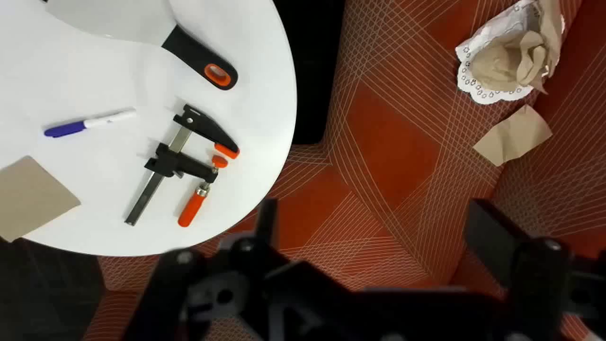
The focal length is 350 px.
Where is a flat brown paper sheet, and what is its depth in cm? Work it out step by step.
Pixel: (35, 199)
Opposite edges: (10, 164), (43, 224)
Size in pixels = √((43 - 10)² + (224 - 164)²) = 68 px
True size ≈ 11.9 cm
Distance = focal length · true size / size in pixels = 350 · 11.9 / 68 = 61.2 cm
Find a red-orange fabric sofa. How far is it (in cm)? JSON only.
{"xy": [426, 166], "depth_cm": 99.0}
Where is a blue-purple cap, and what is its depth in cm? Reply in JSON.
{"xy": [67, 130], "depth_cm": 51.4}
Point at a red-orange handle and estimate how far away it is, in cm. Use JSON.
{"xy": [192, 209], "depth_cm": 60.9}
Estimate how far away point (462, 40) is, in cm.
80.9
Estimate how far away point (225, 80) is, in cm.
49.1
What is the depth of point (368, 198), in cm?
103.5
